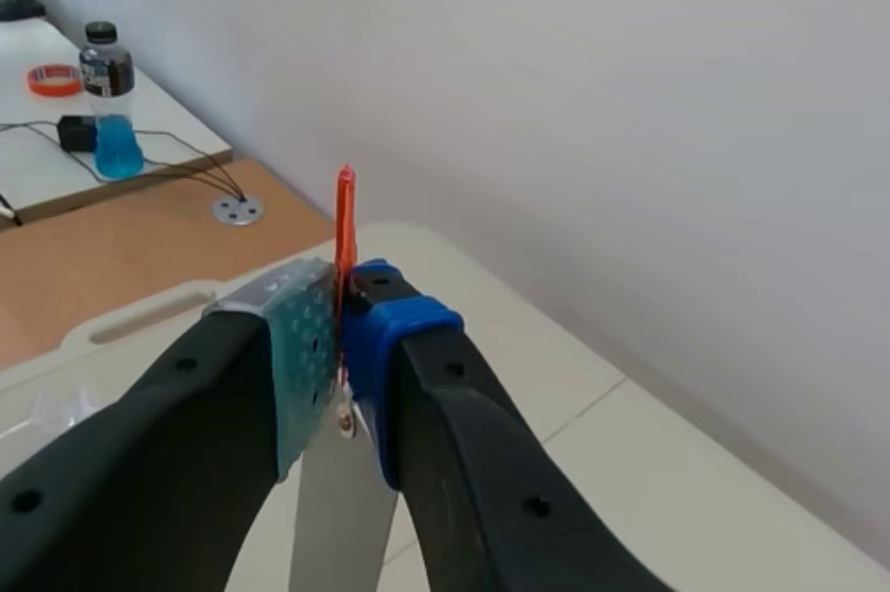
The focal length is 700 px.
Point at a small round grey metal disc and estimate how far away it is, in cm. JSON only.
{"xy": [230, 212], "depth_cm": 103.6}
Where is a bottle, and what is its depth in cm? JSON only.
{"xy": [105, 62], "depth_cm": 92.7}
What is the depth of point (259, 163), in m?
1.145
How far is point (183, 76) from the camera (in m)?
1.231
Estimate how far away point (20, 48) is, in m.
1.326
